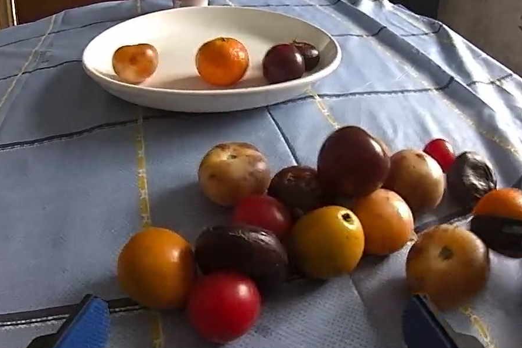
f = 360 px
Can you measure the tan-orange fruit near (385, 215) to the dark purple fruit near (352, 160) (inches)? Digits only.
1.4

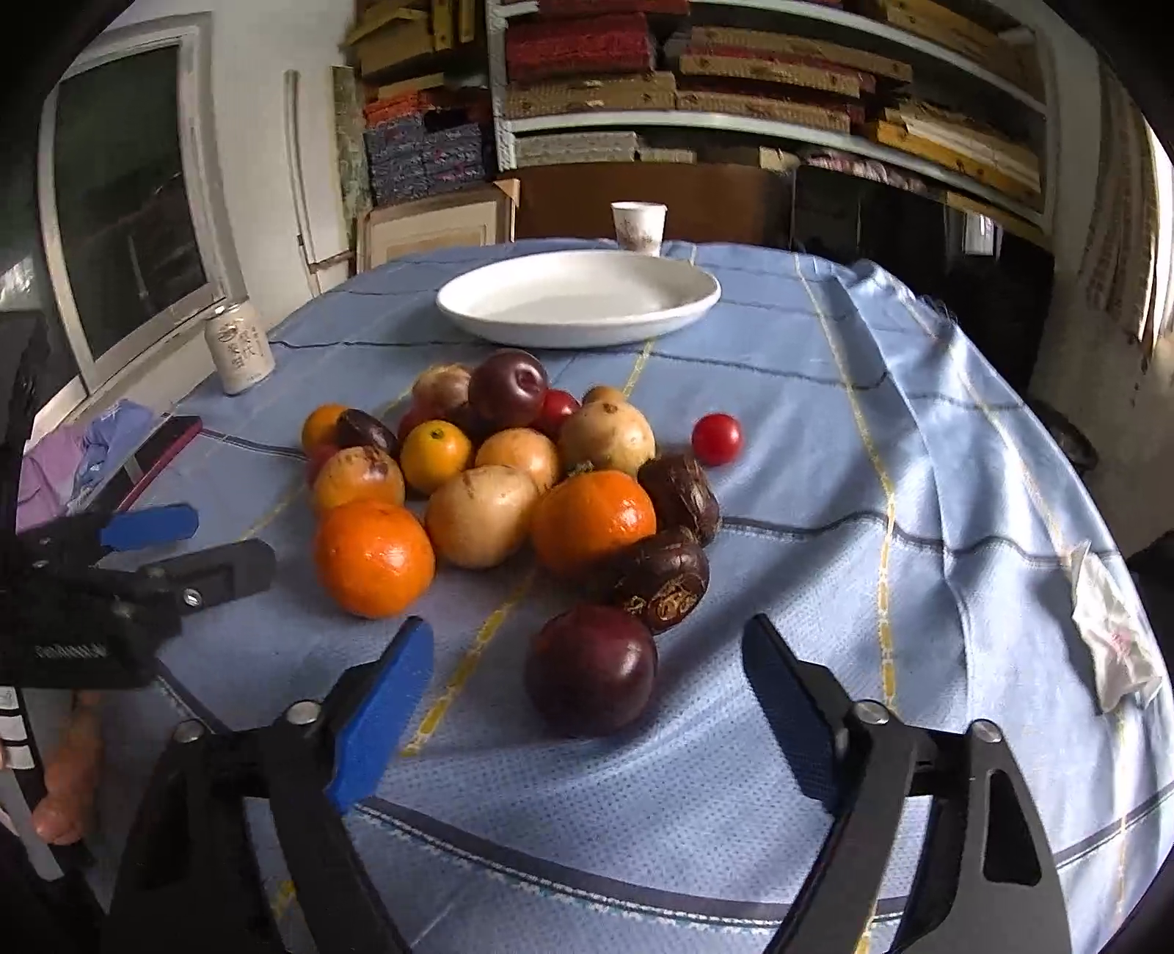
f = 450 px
Can you measure the tomato near (719, 432) to the dark brown fruit near (593, 660) (inches)? Digits only.
5.6

